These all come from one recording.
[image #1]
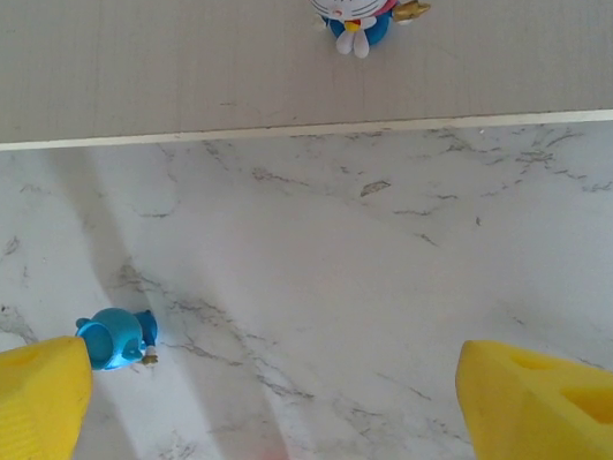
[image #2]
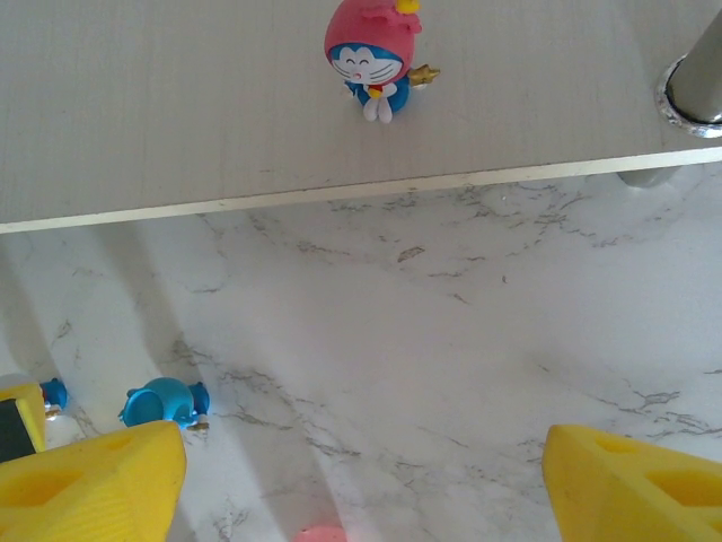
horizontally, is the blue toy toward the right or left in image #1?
left
